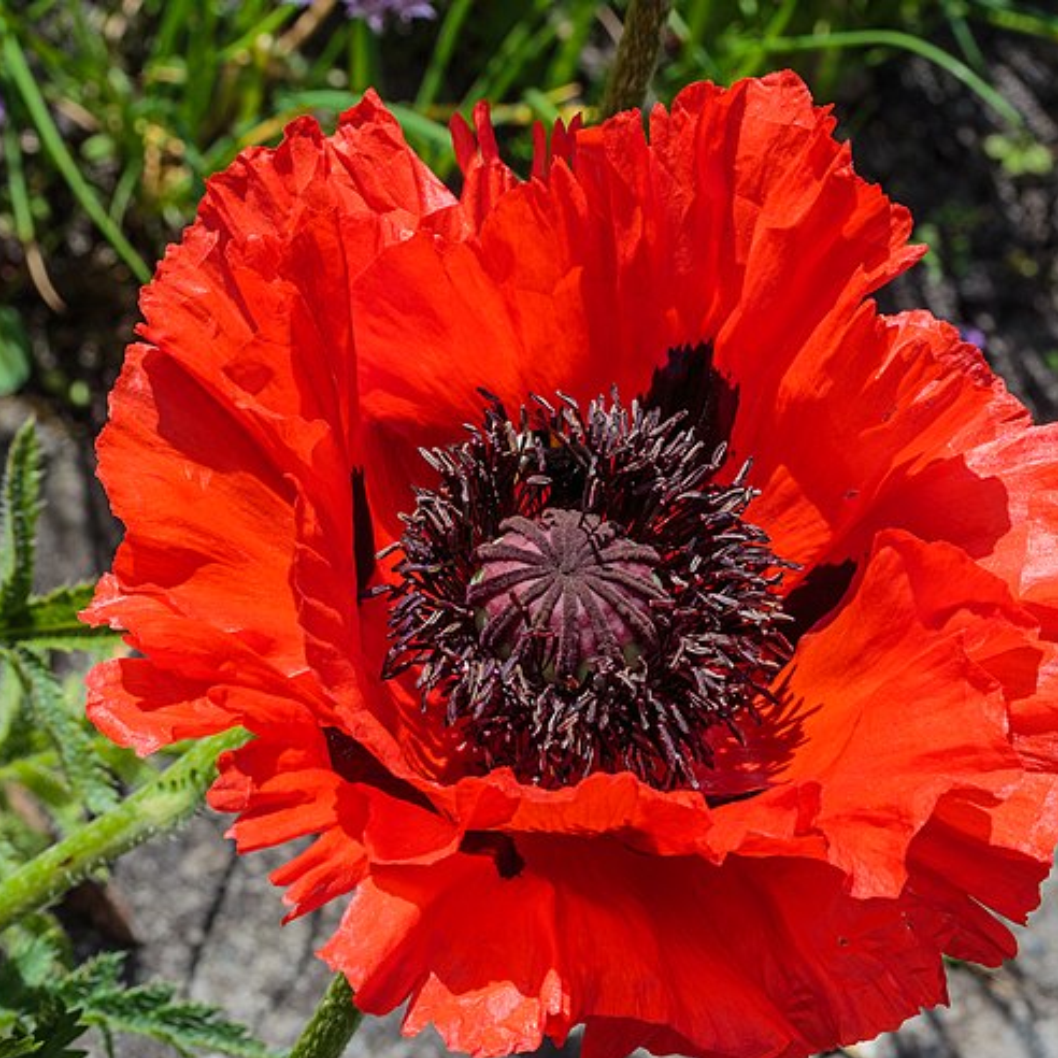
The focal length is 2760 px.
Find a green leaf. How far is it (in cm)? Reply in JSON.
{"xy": [155, 1011], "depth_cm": 35.4}
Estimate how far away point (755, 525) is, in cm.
34.4
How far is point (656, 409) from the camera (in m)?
0.34
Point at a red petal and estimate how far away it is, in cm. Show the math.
Location: (633, 955)
Edges: (332, 942), (942, 977)
Apparent size = sqrt((942 - 332)^2 + (977 - 942)^2) = 611 px
True size ≈ 6.6 cm
Distance from the camera = focal length * true size / apparent size = 2760 * 6.6 / 611 = 29.8 cm
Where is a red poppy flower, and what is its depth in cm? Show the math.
Location: (611, 581)
Edges: (173, 254), (1033, 899)
Apparent size = sqrt((1033 - 173)^2 + (899 - 254)^2) = 1075 px
True size ≈ 12.3 cm
Distance from the camera = focal length * true size / apparent size = 2760 * 12.3 / 1075 = 31.6 cm
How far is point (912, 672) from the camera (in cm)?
30.7
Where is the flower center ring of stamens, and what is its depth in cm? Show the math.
Location: (588, 594)
Edges: (429, 461), (755, 719)
Apparent size = sqrt((755 - 429)^2 + (719 - 461)^2) = 416 px
True size ≈ 5.1 cm
Distance from the camera = focal length * true size / apparent size = 2760 * 5.1 / 416 = 33.8 cm
